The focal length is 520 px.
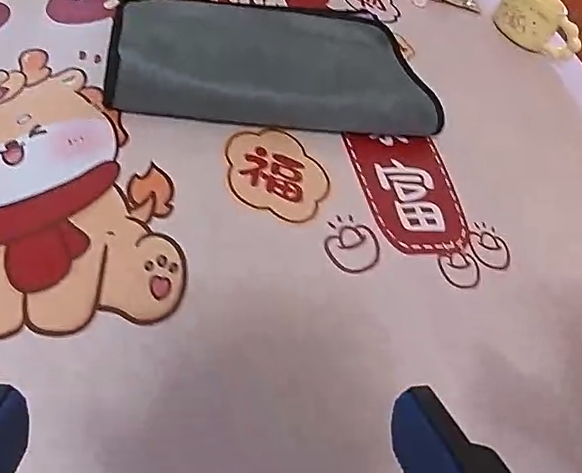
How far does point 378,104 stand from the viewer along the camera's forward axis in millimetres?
444

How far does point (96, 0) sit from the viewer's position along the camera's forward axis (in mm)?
463

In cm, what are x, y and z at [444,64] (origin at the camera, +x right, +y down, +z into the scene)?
(18.5, -20.0, 56.5)

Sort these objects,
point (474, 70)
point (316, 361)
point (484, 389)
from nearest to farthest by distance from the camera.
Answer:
1. point (316, 361)
2. point (484, 389)
3. point (474, 70)

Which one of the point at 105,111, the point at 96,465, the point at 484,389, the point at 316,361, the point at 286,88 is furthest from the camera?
the point at 286,88

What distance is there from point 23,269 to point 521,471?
0.364 metres

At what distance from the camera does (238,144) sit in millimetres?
396

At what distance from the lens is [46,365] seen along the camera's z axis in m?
0.263

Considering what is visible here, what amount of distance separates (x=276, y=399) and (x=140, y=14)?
36.8 centimetres

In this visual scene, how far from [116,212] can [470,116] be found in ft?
1.236

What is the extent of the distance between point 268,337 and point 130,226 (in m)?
0.116

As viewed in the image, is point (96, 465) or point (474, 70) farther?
point (474, 70)

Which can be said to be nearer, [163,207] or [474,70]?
[163,207]

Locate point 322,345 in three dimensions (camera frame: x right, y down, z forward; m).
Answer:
(0.021, 0.068, 0.322)

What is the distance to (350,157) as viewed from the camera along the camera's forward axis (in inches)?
16.72

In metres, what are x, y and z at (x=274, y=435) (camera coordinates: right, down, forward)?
(-0.007, 0.114, 0.282)

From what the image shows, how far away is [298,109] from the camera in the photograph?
0.417 meters

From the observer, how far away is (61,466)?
0.236 m

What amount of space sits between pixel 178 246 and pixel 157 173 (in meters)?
0.064

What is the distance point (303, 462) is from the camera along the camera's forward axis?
0.911 feet

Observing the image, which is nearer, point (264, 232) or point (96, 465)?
point (96, 465)

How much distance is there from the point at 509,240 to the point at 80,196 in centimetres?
35.3

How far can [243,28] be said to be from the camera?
1.558 ft
